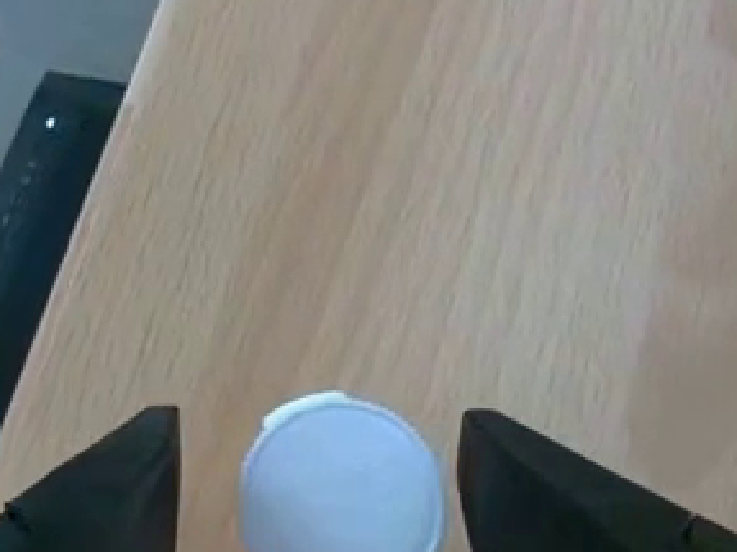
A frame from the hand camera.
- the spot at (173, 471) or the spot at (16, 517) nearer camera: the spot at (16, 517)
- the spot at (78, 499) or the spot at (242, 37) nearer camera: the spot at (78, 499)
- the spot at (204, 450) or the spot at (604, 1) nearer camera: the spot at (204, 450)
